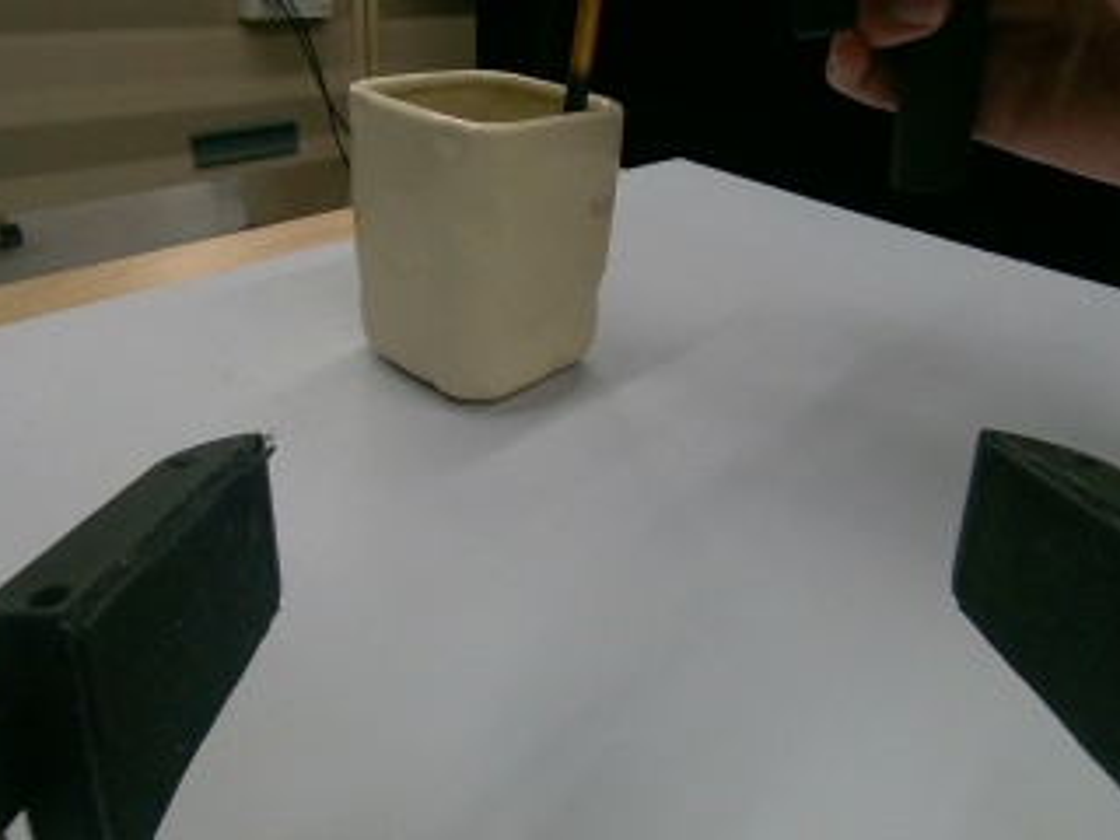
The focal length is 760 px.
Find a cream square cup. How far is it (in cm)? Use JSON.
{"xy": [484, 169], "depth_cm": 24.3}
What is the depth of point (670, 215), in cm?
51.6
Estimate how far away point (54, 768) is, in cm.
6.0
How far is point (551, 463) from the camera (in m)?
0.274
